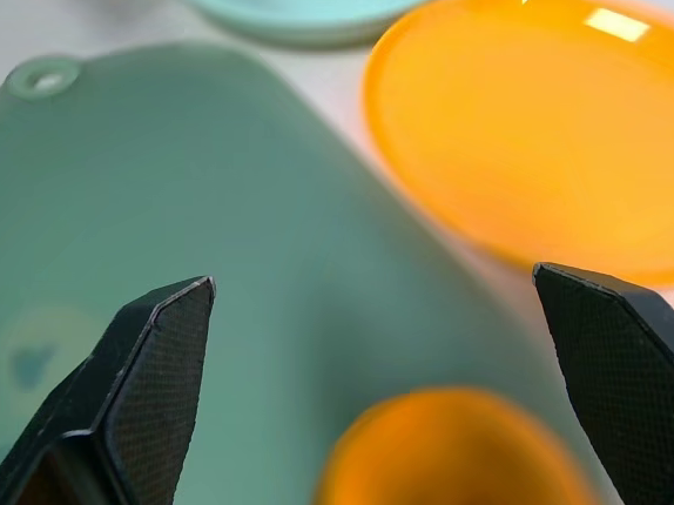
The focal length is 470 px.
point [147, 395] depth: 66 millimetres
point [391, 219] to point [200, 21] straight line: 185 millimetres
point [391, 219] depth (from camera): 207 millimetres
point [95, 55] distance from viewpoint: 264 millimetres
point-to-point distance point [95, 55]–point [291, 58]: 113 millimetres
measured depth of point [476, 219]: 203 millimetres
point [291, 58] range from camera: 270 millimetres
measured depth of point [200, 21]: 286 millimetres
